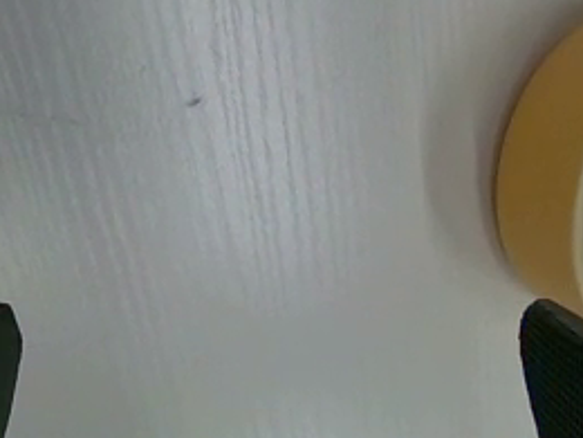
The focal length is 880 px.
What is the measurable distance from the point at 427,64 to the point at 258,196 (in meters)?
0.069

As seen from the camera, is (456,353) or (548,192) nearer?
(548,192)

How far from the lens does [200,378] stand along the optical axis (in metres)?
0.261

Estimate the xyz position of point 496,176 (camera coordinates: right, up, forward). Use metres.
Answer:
(0.070, 0.015, 0.301)

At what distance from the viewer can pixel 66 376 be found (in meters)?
0.238

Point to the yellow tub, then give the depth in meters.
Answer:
[548, 156], 0.276 meters

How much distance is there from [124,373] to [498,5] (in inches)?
6.42

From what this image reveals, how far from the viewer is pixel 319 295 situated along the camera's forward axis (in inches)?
10.86

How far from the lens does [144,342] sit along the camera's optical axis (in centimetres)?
24.8

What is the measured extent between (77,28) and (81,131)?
0.026 metres

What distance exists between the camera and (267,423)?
0.915ft

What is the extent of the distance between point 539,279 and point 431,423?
0.218 feet

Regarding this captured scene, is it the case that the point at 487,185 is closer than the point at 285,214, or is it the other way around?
the point at 285,214

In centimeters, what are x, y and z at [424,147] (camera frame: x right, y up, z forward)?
(4.2, 2.3, 28.2)

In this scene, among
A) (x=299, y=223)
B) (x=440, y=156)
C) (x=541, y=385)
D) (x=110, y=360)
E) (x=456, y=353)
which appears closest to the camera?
(x=541, y=385)

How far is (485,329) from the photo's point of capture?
0.320 metres

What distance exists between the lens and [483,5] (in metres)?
0.278

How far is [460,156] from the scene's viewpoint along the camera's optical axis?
0.953 feet
